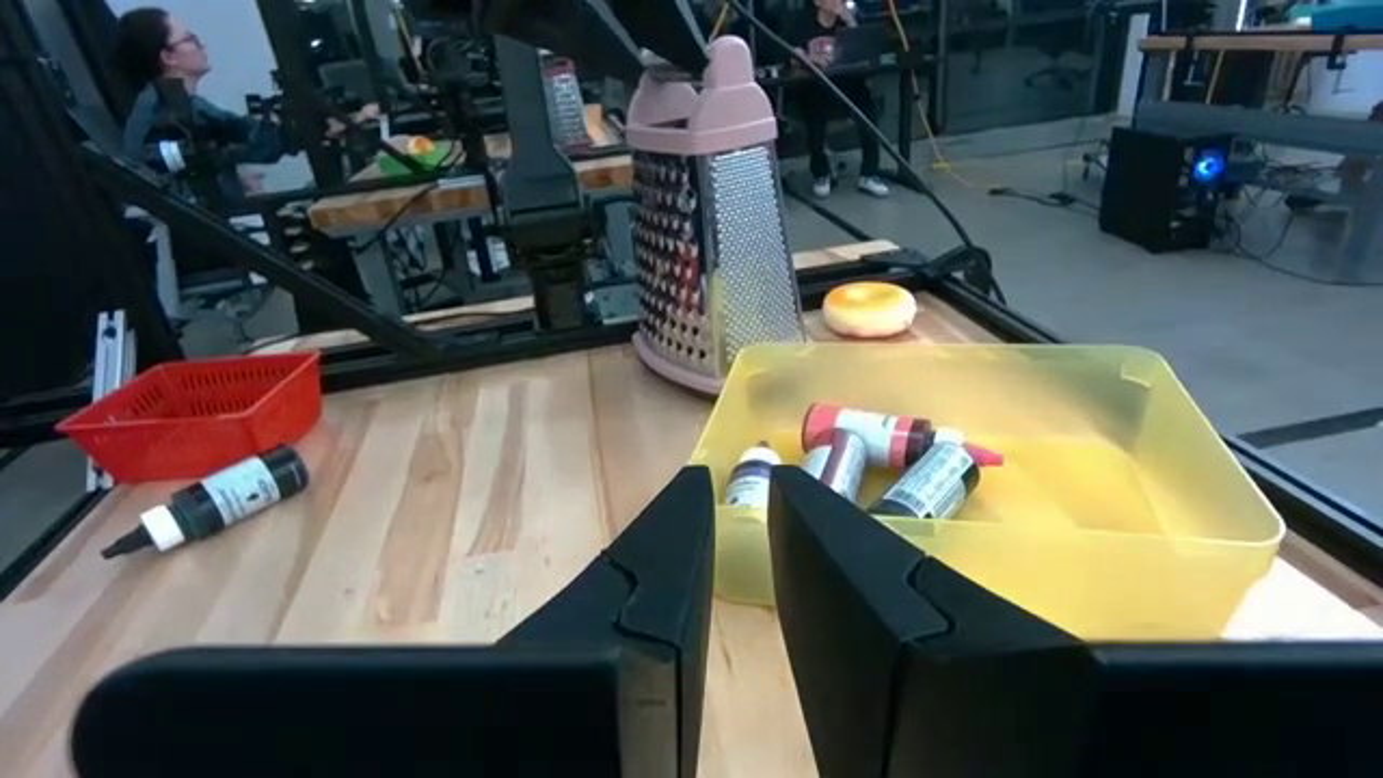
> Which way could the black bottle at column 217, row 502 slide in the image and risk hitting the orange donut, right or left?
Right.
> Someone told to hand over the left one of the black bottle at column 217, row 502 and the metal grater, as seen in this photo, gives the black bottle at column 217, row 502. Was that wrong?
No.
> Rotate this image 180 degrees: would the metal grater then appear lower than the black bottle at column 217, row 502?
Yes.
